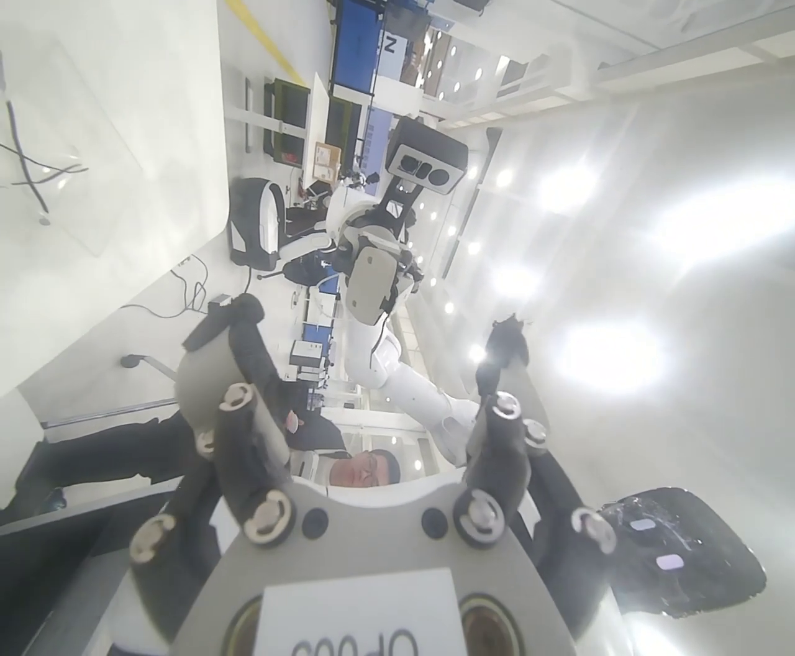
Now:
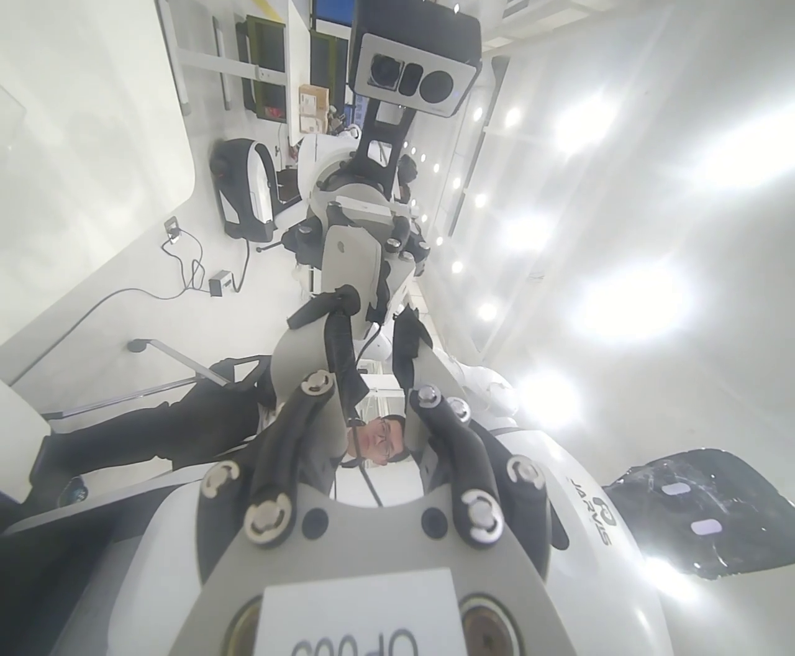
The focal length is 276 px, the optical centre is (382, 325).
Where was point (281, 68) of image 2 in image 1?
[302, 125]
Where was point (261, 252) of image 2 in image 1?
[262, 280]
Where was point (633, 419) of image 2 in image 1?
[621, 471]
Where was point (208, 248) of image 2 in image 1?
[213, 272]
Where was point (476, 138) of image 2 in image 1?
[470, 193]
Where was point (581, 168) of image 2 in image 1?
[565, 227]
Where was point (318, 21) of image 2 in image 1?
[335, 86]
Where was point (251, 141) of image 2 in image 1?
[266, 181]
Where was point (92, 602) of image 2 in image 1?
[63, 616]
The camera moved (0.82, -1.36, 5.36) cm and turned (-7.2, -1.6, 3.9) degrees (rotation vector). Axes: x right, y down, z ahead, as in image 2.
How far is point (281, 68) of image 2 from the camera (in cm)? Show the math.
Match in image 1: (302, 125)
Lens distortion: small
With the camera's turn undone = (302, 125) rotated by (7.2, 1.6, -3.9) degrees = (286, 75)
Parallax in y = 75 - 68 = 7 px, too small to triangulate
Depth ≈ 223.7 cm
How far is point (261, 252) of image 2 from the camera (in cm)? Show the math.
Match in image 1: (262, 280)
Lens distortion: small
With the camera's turn undone = (262, 280) rotated by (7.2, 1.6, -3.9) degrees = (264, 253)
Parallax in x = 264 - 261 = 3 px, too small to triangulate
Depth ≈ 303.6 cm
